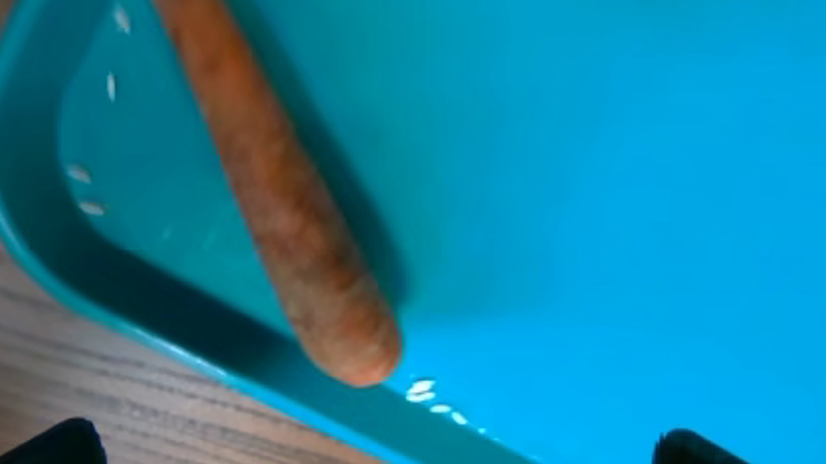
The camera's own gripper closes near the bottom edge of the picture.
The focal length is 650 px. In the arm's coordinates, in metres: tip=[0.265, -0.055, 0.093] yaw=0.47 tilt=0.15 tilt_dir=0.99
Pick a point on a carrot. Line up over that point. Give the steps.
Carrot: at (331, 298)
Spot straight below the gripper: (341, 254)
Offset right in the image ≈ -0.003 m
Offset up in the image ≈ -0.010 m
Image right, in the arm's axes = (cos(yaw), sin(yaw)) = (cos(0.47), sin(0.47)) = (0.892, 0.453)
Image up, in the arm's axes = (-sin(yaw), cos(yaw)) = (-0.453, 0.892)
Move = offset right · image right + offset up · image up = -0.003 · (0.892, 0.453) + (-0.010) · (-0.453, 0.892) = (0.002, -0.010) m
Goal = tip + move = (0.265, -0.055) + (0.002, -0.010) = (0.267, -0.065) m
Length of the move = √(0.002² + (-0.010)²) = 0.010 m
Lined up before moving (within 0.02 m)? 0.010 < 0.02, so yes
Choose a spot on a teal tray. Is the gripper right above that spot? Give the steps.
Teal tray: at (640, 76)
Spot straight below the gripper: (341, 254)
Offset right in the image ≈ 0.083 m
Offset up in the image ≈ 0.041 m
Image right, in the arm's axes = (cos(yaw), sin(yaw)) = (cos(0.47), sin(0.47)) = (0.892, 0.453)
Image up, in the arm's axes = (-sin(yaw), cos(yaw)) = (-0.453, 0.892)
Move = offset right · image right + offset up · image up = 0.083 · (0.892, 0.453) + 0.041 · (-0.453, 0.892) = (0.055, 0.074) m
Goal = tip + move = (0.265, -0.055) + (0.055, 0.074) = (0.320, 0.019) m
Length of the move = √(0.055² + 0.074²) = 0.092 m
Lined up (within 0.02 m)? 0.092 ≥ 0.02, so no
